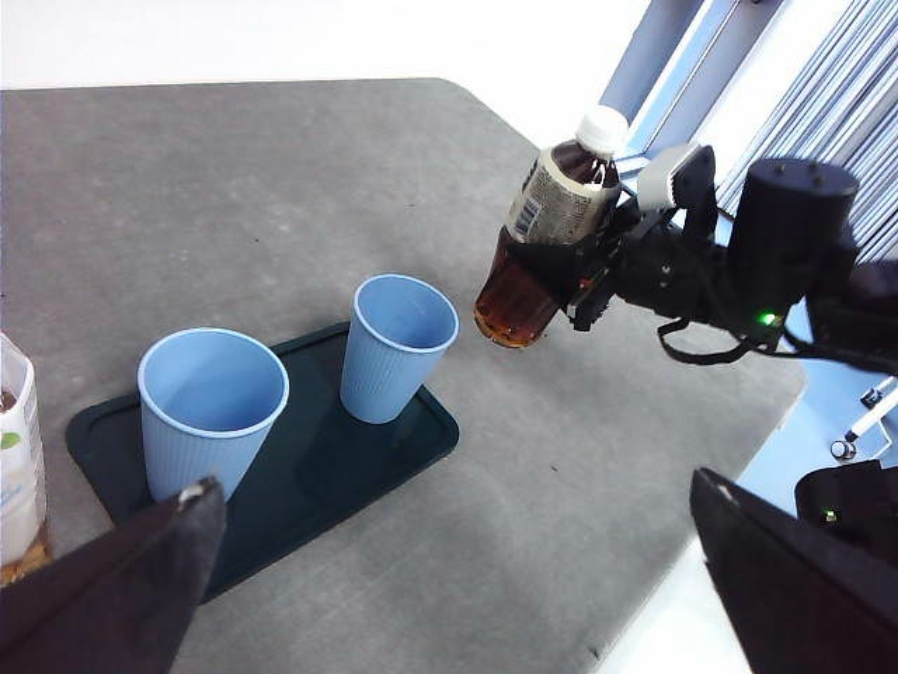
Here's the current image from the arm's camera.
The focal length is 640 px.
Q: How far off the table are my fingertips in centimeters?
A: 32.4 cm.
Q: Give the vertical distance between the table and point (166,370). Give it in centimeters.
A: 9.4 cm.
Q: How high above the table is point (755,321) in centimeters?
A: 23.9 cm.
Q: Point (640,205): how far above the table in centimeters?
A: 25.0 cm.
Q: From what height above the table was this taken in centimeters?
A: 42.2 cm.
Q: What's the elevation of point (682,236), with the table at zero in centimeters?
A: 25.1 cm.
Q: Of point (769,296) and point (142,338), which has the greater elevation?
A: Point (769,296).
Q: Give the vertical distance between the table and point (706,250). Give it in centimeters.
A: 25.2 cm.
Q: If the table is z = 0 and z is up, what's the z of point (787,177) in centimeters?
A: 32.1 cm.
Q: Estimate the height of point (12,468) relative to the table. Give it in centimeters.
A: 14.4 cm.
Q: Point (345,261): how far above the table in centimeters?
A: 0.0 cm.
